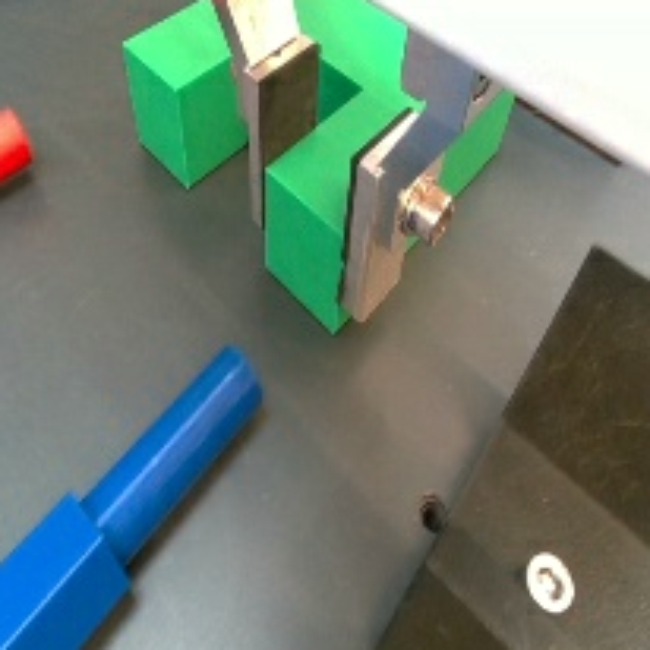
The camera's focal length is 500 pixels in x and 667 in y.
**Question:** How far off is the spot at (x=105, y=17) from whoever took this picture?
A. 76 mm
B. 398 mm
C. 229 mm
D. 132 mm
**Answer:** C

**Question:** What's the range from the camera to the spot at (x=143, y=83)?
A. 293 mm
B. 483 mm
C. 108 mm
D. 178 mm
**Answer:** D

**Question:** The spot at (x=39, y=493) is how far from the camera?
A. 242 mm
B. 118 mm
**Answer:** B

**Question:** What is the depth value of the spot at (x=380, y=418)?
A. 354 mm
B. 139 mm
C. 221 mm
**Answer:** B

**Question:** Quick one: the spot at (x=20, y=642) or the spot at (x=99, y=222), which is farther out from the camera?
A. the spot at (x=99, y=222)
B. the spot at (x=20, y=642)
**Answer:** A

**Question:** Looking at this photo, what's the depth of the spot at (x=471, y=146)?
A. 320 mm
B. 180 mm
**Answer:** B

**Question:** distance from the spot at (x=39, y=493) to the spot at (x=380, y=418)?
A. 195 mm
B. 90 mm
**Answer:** B

